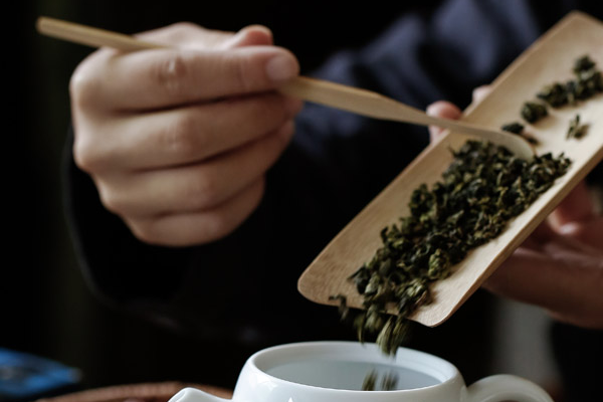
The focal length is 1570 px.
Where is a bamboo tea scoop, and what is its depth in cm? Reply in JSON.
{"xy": [302, 88], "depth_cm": 64.5}
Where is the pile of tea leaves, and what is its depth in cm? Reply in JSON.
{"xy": [443, 234], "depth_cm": 59.6}
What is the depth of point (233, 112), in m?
0.663
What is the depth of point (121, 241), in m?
0.787
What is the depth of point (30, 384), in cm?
80.4
